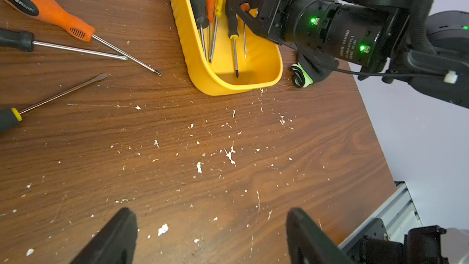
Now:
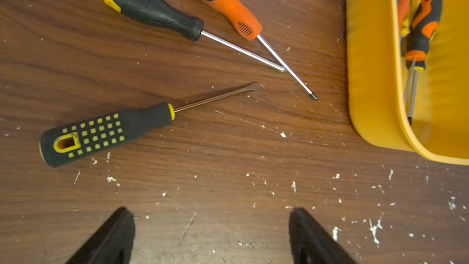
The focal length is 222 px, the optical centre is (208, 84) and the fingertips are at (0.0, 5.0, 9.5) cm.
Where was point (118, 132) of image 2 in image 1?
out of view
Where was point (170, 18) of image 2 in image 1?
out of view
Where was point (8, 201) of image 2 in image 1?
out of view
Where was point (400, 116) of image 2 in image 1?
[207, 69]
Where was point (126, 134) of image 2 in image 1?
out of view
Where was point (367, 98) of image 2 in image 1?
[193, 64]
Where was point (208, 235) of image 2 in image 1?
[83, 205]
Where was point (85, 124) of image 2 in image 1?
out of view
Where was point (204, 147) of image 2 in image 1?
[62, 136]
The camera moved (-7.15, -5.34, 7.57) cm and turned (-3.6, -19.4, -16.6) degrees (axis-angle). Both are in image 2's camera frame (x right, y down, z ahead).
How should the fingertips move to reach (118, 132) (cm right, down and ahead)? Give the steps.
Same point in image 1: out of view, so can't triangulate
Depth: about 16.5 cm
Right of the camera: about -6.7 cm
Down from the camera: about 3.3 cm
Offset = (right, down, depth) - fingertips = (-6.7, 3.3, 16.5) - (0.0, 5.0, 9.5) = (-6.7, -1.7, 7.0) cm
Would the fingertips close on that exact spot? no
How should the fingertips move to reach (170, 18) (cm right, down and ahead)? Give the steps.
Same point in image 1: out of view, so can't triangulate
Depth: about 19.5 cm
Right of the camera: about -3.3 cm
Down from the camera: about -5.4 cm
Offset = (right, down, depth) - fingertips = (-3.3, -5.4, 19.5) - (0.0, 5.0, 9.5) = (-3.3, -10.4, 10.0) cm
Would the fingertips close on that exact spot? no
